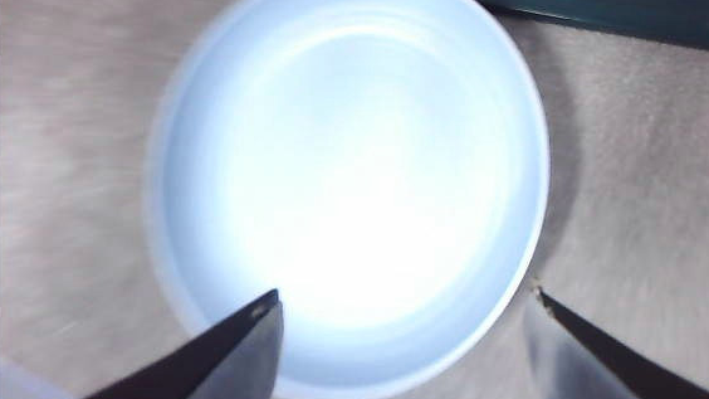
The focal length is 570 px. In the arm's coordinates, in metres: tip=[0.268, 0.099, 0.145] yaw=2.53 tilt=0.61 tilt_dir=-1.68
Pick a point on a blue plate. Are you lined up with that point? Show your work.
Blue plate: pixel (358, 145)
Going straight down, the gripper lands at: (492, 296)
Error right in the image ≈ -0.066 m
Error up in the image ≈ 0.073 m
Image right, in the arm's axes = (cos(yaw), sin(yaw)) = (cos(2.53), sin(2.53)) = (-0.819, 0.574)
Image up, in the arm's axes = (-sin(yaw), cos(yaw)) = (-0.574, -0.819)
Move = error right · image right + error up · image up = -0.066 · (-0.819, 0.574) + 0.073 · (-0.574, -0.819) = (0.012, -0.098) m
Goal = tip + move = (0.268, 0.099) + (0.012, -0.098) = (0.280, 0.001) m
Distance to move = √(0.012² + (-0.098)²) = 0.099 m
Lined up (within 0.02 m)? 0.099 ≥ 0.02, so no
